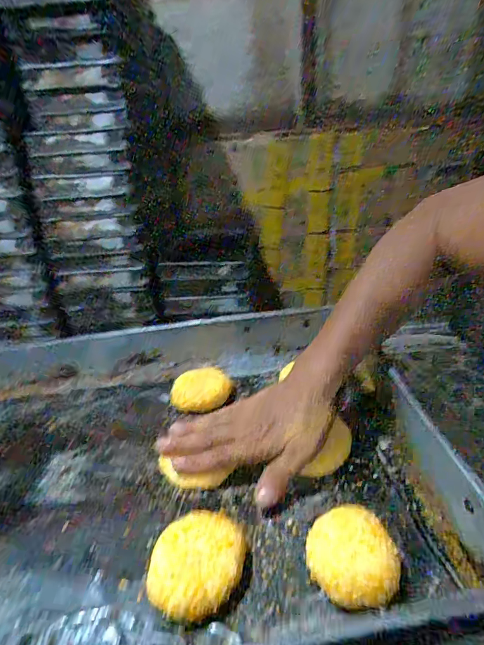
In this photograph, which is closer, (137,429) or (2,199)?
(137,429)

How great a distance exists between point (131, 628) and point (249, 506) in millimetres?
123

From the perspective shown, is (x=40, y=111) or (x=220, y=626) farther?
(x=40, y=111)

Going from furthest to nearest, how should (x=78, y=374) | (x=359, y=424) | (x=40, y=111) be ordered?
(x=40, y=111)
(x=78, y=374)
(x=359, y=424)

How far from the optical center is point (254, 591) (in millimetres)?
280

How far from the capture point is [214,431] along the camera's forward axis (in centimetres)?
38.5

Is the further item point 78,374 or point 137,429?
point 78,374

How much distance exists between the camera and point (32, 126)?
4.527 feet

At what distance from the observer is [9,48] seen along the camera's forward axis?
48.55 inches

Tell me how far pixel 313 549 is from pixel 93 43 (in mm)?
1513

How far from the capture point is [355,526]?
0.284 m

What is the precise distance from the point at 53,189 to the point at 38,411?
45.24 inches

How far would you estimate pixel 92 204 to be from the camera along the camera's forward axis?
1498mm

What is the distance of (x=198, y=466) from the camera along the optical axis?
0.357 meters

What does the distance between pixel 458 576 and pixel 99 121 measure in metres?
1.579

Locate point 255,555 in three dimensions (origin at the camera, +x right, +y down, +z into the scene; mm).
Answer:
(10, 179, 304)

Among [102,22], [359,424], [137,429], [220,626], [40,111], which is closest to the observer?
[220,626]

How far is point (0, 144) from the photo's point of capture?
54.51 inches

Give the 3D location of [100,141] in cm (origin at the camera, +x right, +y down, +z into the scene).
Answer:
(-48.0, -61.2, 134.6)

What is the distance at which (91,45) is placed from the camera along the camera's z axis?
125.3 cm

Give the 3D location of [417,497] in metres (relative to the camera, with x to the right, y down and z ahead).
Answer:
(0.142, 0.142, 0.319)

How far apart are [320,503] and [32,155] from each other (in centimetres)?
155.5

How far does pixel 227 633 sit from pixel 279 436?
0.143 meters
